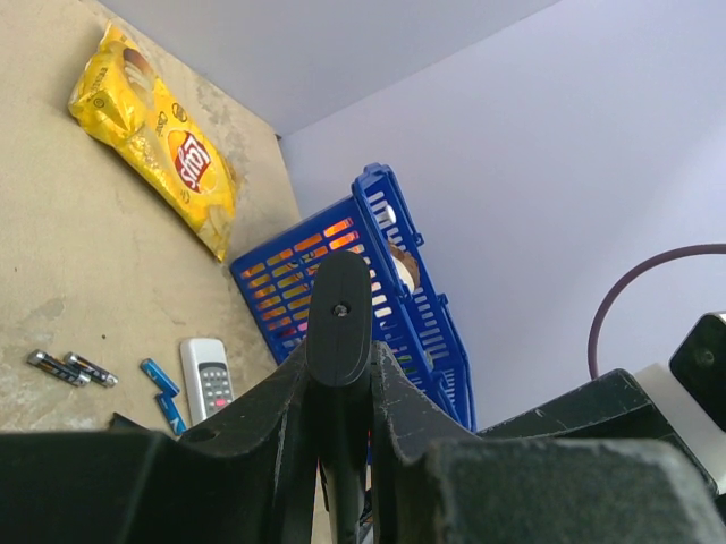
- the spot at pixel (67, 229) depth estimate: 364 mm
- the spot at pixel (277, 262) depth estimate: 545 mm
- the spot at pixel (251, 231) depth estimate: 660 mm
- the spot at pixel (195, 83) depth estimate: 656 mm
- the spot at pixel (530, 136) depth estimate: 805 mm
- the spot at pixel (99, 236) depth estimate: 392 mm
